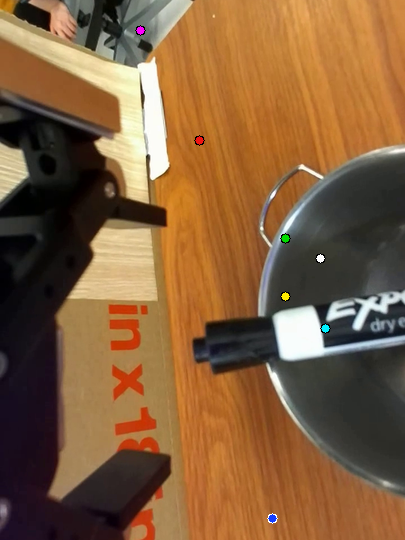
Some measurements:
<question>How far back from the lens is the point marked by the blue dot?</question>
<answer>Close to 22.6 cm.</answer>
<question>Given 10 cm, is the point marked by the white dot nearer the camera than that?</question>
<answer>no</answer>
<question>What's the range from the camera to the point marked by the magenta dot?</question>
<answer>191.0 cm.</answer>
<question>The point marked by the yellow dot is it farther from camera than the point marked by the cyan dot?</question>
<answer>yes</answer>
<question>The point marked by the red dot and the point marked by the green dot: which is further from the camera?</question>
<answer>The point marked by the red dot.</answer>
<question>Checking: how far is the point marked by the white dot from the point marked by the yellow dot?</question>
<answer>Somewhere around 2.5 cm.</answer>
